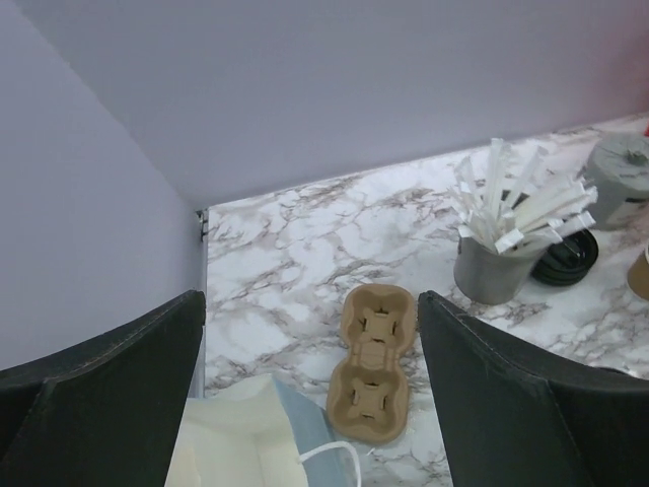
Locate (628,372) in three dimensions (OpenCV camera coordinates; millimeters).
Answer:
(409, 169, 534)

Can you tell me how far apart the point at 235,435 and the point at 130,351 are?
468mm

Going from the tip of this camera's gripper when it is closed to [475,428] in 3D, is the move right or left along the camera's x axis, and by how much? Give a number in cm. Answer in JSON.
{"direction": "right", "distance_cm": 4.2}

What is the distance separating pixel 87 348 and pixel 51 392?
0.03 m

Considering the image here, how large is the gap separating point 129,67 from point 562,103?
0.70 metres

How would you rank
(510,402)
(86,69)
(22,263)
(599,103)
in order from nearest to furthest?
(510,402) → (22,263) → (86,69) → (599,103)

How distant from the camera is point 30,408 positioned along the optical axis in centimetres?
6.3

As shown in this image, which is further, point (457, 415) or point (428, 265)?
point (428, 265)

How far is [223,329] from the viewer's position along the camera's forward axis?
670 millimetres

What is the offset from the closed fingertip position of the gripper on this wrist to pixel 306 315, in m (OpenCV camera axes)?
(-0.028, 0.091, 0.508)

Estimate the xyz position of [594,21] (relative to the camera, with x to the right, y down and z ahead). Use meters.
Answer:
(0.385, -0.326, 0.567)

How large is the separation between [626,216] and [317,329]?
50.2cm

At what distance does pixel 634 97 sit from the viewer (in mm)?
705

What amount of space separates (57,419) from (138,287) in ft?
1.82

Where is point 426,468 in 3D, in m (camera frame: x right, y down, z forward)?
(0.131, 0.292, 0.522)

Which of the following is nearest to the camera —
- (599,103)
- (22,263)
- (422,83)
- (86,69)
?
(22,263)

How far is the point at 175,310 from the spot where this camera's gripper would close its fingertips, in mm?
49

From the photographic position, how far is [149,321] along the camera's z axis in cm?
11.0

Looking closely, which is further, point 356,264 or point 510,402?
point 356,264

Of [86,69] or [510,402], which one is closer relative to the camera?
[510,402]

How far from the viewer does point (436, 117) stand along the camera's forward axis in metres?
0.69

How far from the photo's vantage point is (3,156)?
389 millimetres

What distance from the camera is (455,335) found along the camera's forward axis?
0.351 ft

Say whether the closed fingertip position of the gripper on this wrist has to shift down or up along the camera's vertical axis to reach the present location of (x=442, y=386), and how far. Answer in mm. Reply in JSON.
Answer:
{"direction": "down", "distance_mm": 23}

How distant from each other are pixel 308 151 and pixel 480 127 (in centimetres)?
31.7

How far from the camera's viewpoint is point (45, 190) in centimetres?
43.3

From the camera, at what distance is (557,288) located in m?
0.60
